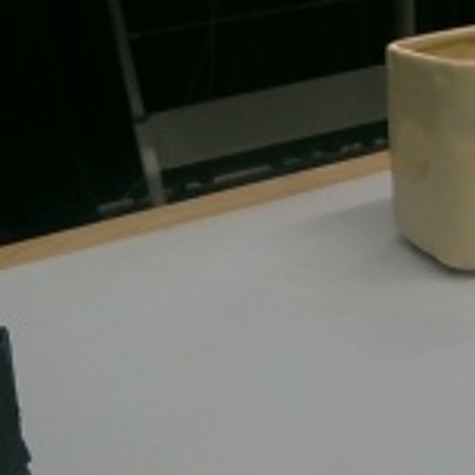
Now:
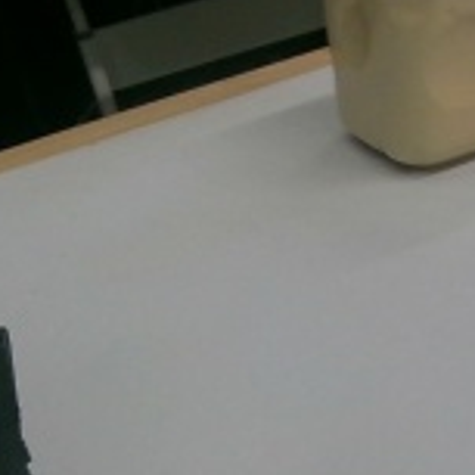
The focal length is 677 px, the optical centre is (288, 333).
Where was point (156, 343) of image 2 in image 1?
[231, 413]
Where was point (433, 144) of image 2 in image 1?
out of view
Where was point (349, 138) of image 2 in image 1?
[402, 240]
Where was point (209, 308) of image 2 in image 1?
[277, 386]
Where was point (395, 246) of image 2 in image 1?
[444, 342]
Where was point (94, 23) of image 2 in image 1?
[149, 108]
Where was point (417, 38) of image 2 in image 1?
[471, 164]
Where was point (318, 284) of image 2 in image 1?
[374, 371]
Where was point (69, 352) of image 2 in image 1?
[153, 416]
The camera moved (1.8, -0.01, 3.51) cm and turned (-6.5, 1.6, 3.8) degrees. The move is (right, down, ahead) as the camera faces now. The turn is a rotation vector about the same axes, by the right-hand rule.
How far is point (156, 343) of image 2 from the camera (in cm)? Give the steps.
Same point in image 1: (231, 413)
Lens distortion: small
Without the rotation = (231, 413) rotated by (6.5, -1.6, -3.8) degrees = (215, 340)
Disparity in x = 215 - 156 = 59 px
Pixels from centre = 215 - 288 = -73 px
Depth = (focal length * move right - pixels from centre * move ahead) / disparity = (677 * 1.8 - (-73) * 3.51) / 59 = (1218.6 - (-256.23)) / 59 = 1474.83 / 59 = 25.0 cm
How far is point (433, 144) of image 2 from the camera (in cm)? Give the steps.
Same point in image 1: out of view, so can't triangulate
Estimated depth ~ 30.9 cm
